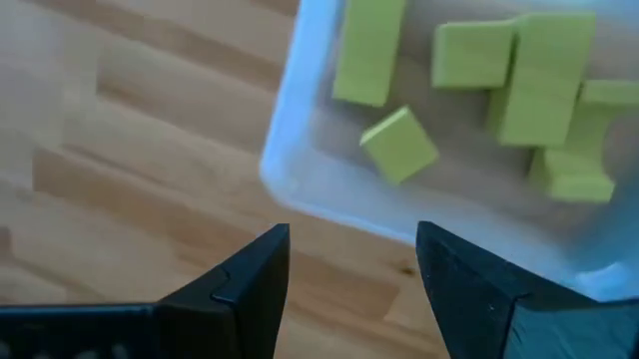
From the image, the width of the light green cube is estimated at 31 millimeters.
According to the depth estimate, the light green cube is 177 millimeters from the camera.
